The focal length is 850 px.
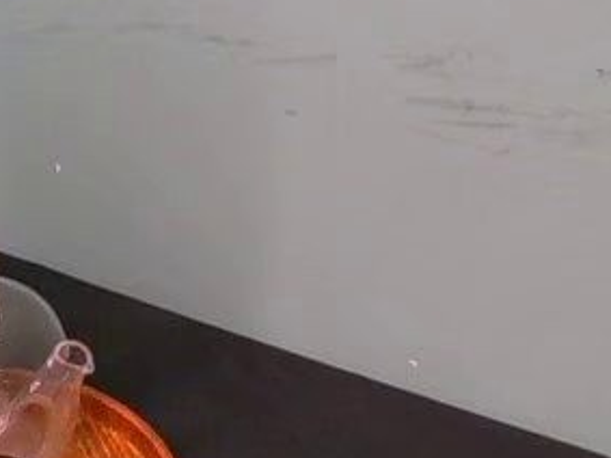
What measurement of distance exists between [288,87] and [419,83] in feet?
0.278

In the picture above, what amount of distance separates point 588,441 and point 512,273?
9.8cm

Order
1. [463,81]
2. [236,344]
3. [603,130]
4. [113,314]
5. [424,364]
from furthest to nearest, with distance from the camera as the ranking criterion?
[113,314] > [236,344] > [424,364] > [463,81] > [603,130]

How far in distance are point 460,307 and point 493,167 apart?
0.264 ft

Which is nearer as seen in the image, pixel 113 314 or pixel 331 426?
pixel 331 426

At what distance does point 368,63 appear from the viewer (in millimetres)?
453

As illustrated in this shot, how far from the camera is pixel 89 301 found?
615 mm

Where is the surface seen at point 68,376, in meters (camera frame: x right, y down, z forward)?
(-0.088, 0.056, 0.332)

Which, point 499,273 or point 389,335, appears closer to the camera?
point 499,273

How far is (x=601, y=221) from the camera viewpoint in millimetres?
393

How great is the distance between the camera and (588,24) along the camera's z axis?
375mm

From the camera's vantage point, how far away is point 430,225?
0.453 metres

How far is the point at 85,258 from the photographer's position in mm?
642

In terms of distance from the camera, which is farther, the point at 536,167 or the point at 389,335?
the point at 389,335

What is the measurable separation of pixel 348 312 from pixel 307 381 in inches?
1.86

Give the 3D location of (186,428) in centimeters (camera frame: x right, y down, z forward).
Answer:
(-6.1, 10.4, 44.8)

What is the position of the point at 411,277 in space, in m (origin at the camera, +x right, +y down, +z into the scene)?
(0.059, 0.027, 0.469)

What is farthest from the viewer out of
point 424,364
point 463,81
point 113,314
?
point 113,314

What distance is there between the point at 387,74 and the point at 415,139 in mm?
36

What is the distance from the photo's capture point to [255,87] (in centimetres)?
50.4

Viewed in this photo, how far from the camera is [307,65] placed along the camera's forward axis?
477mm

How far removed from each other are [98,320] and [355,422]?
0.212 meters

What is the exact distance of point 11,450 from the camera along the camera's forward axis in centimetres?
34.9
